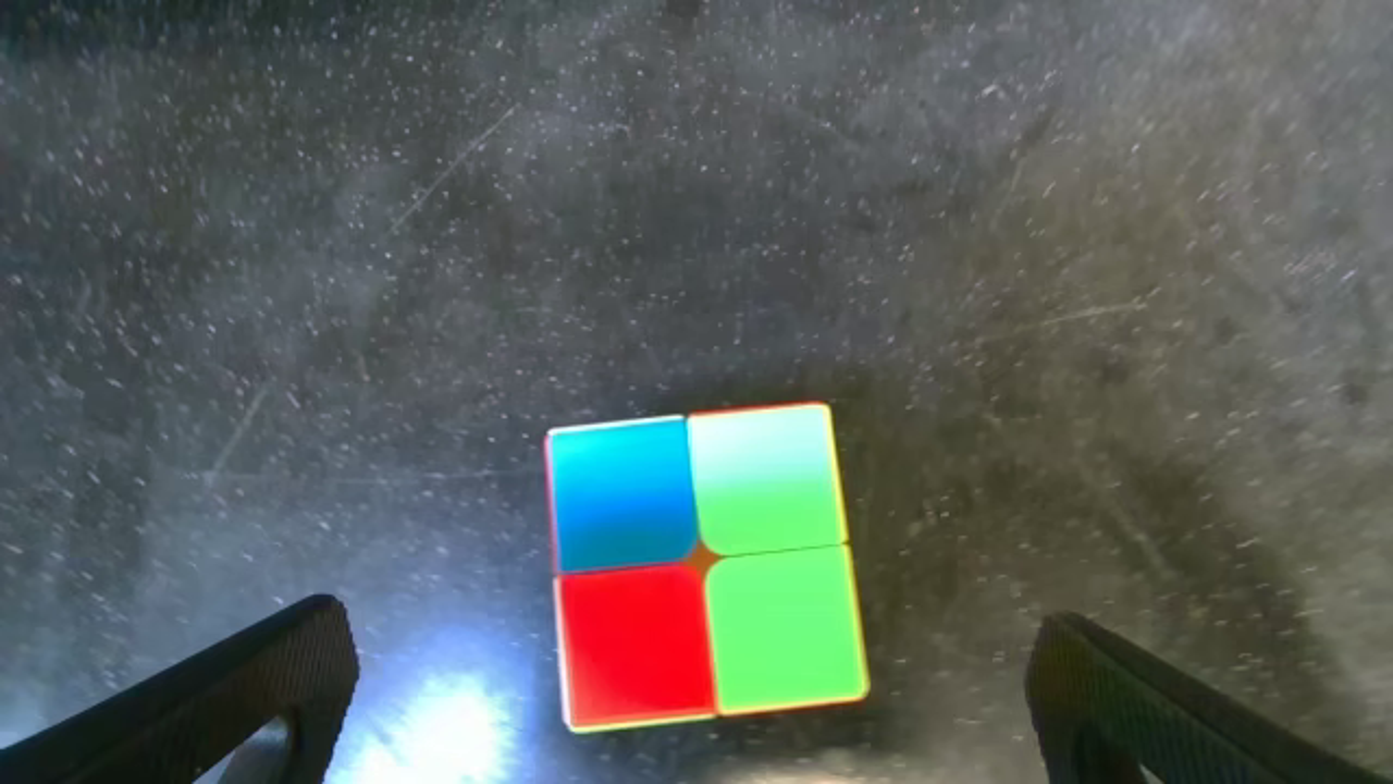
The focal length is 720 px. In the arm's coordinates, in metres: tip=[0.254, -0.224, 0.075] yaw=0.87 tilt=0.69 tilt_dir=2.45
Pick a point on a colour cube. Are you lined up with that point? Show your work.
Colour cube: pixel (701, 562)
Where the gripper would land if it went straight down: (695, 605)
Gap right in the image ≈ 0.001 m
Gap up in the image ≈ 0.007 m
Image right, in the arm's axes = (cos(yaw), sin(yaw)) = (cos(0.87), sin(0.87)) = (0.645, 0.764)
Image up, in the arm's axes = (-sin(yaw), cos(yaw)) = (-0.764, 0.645)
Move = gap right · image right + gap up · image up = 0.001 · (0.645, 0.764) + 0.007 · (-0.764, 0.645) = (-0.005, 0.005) m
New position = tip + move = (0.254, -0.224) + (-0.005, 0.005) = (0.249, -0.219) m
Length of the move = √((-0.005)² + 0.005²) = 0.007 m
Lined up (within 0.02 m)? 0.007 < 0.02, so yes
